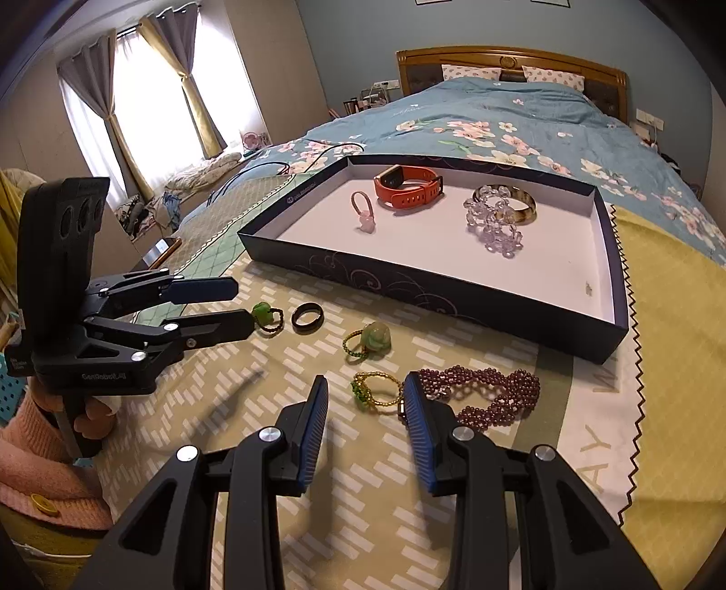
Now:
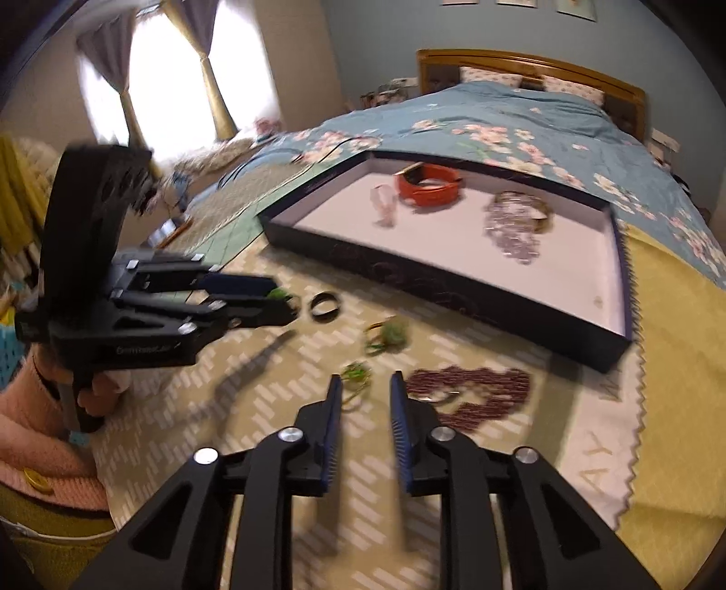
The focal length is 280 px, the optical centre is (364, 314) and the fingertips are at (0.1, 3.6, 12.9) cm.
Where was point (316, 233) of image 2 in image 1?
[297, 244]
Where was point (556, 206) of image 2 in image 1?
[539, 195]
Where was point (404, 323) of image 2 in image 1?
[385, 328]
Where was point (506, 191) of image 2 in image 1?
[486, 185]
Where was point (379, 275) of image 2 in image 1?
[359, 282]
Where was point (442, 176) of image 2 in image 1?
[421, 176]
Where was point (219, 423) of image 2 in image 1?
[211, 439]
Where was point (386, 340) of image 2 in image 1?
[366, 347]
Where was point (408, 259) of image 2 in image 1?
[388, 263]
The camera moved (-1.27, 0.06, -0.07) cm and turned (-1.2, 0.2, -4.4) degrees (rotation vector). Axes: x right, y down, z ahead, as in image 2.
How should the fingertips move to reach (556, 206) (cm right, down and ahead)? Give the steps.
Same point in image 1: (539, 195)
Lens distortion: too large to triangulate
Depth by eye ≈ 22.0 cm
Right of the camera ≈ 19.7 cm
Down from the camera ≈ -11.1 cm
Offset = (right, down, depth) - fingertips = (19.7, -11.1, 22.0) - (0.1, 3.6, 12.9) = (19.6, -14.7, 9.1) cm
Between the fingers? no
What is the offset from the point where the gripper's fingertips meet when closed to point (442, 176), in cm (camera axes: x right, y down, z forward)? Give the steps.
Same point in image 1: (421, 176)
Lens distortion: too large to triangulate
Depth by eye ≈ 27.6 cm
Right of the camera ≈ 8.7 cm
Down from the camera ≈ -15.3 cm
Offset = (right, down, depth) - fingertips = (8.7, -15.3, 27.6) - (0.1, 3.6, 12.9) = (8.6, -18.9, 14.7) cm
Between the fingers? no
